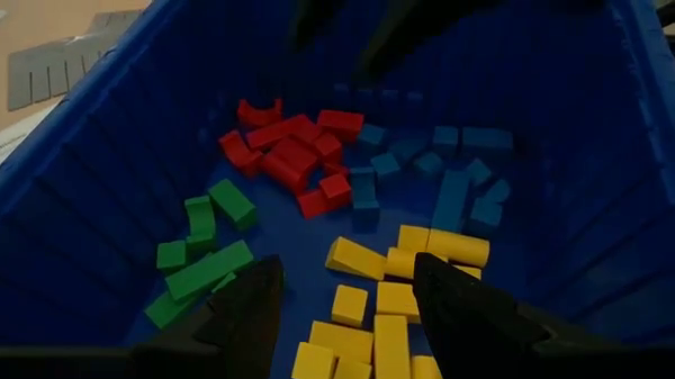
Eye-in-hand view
Input: If you stood in front of the camera facing into its lens, which hand would be on the side of the green block located at (231, 200): left or right?
Output: right
Input: If the screen darkens row by row starting at the bottom, which of the red block located at (343, 123) or the green block located at (231, 200) goes dark first?
Output: the green block
Input: Told to pick the object farther right in the photo, which should the robot choose: the green block located at (231, 200) or the red block located at (343, 123)?
Output: the red block
Input: Looking from the bottom of the picture upward, is the red block located at (343, 123) seen earlier than the green block located at (231, 200)?
Output: no
